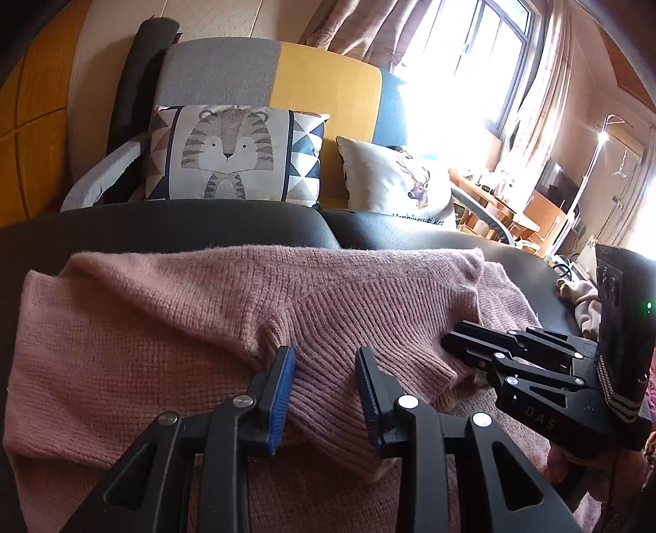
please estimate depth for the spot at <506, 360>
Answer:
It's roughly 12 centimeters from the lens.
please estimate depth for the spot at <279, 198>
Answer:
It's roughly 66 centimeters from the lens.
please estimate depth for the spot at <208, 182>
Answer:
It's roughly 56 centimeters from the lens.
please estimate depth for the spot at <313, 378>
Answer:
It's roughly 12 centimeters from the lens.
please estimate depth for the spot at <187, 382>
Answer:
It's roughly 11 centimeters from the lens.
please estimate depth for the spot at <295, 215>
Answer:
It's roughly 30 centimeters from the lens.
